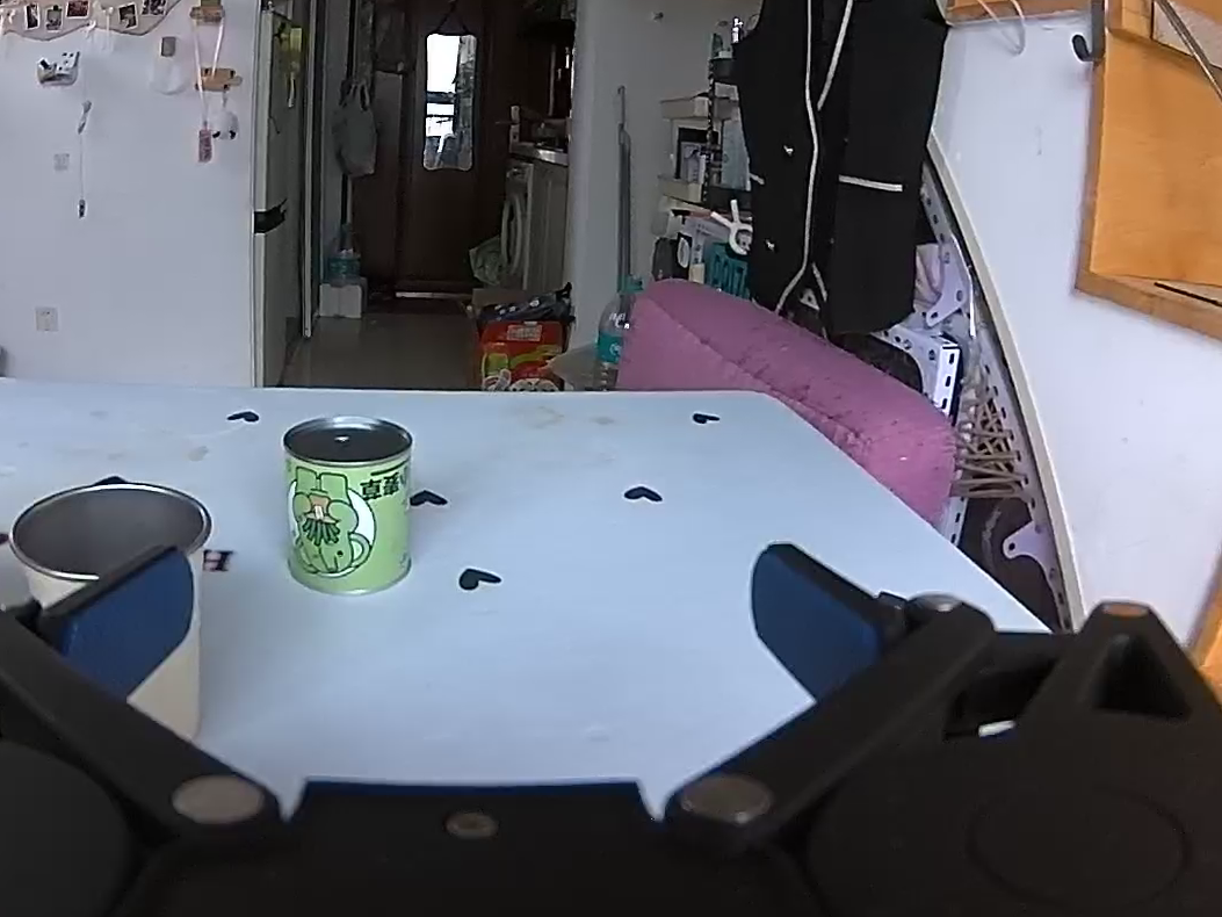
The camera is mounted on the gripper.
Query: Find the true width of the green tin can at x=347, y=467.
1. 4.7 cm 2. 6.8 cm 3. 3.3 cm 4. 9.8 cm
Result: 2
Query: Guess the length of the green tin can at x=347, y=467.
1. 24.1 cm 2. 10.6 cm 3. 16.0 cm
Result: 2
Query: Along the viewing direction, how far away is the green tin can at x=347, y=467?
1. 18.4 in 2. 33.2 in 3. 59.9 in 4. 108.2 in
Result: 1
